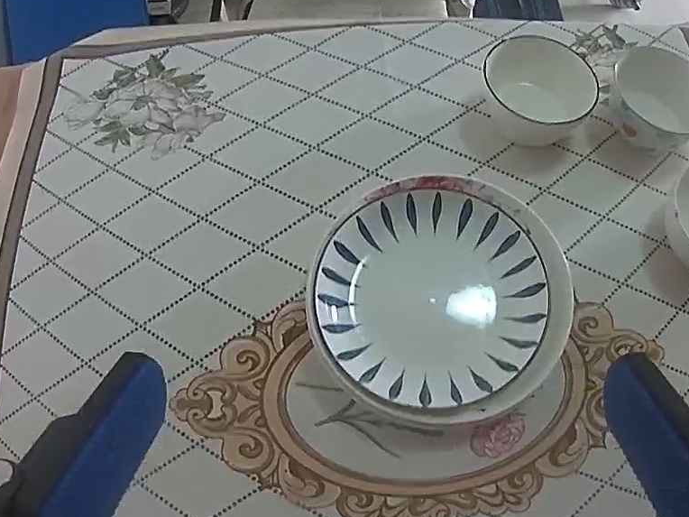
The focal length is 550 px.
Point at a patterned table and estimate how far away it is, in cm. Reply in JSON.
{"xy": [197, 215], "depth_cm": 48.7}
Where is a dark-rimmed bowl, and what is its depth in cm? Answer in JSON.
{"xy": [541, 87], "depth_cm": 54.8}
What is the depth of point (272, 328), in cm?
43.6
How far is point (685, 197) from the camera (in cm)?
47.4
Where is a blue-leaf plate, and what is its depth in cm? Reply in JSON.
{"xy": [436, 295], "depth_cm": 43.0}
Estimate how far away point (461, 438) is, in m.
0.392
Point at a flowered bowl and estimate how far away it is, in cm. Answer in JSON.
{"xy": [658, 106], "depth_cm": 54.2}
